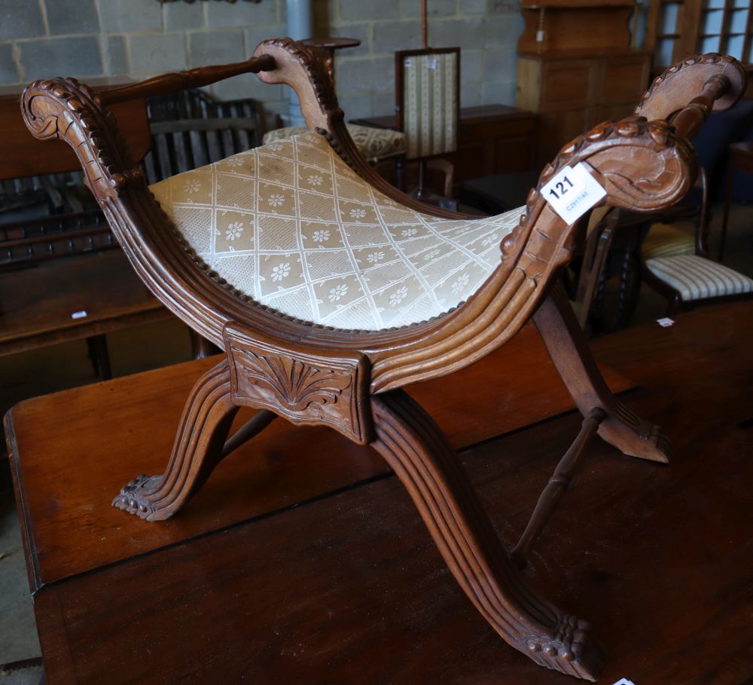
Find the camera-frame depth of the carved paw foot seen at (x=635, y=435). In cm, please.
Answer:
159
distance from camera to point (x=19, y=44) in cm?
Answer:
374
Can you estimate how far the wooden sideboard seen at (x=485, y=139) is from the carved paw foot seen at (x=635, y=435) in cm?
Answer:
327
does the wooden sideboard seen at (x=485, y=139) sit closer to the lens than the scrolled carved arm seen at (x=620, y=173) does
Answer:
no
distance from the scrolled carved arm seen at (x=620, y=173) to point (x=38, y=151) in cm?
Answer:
196
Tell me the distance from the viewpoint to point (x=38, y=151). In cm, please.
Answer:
273
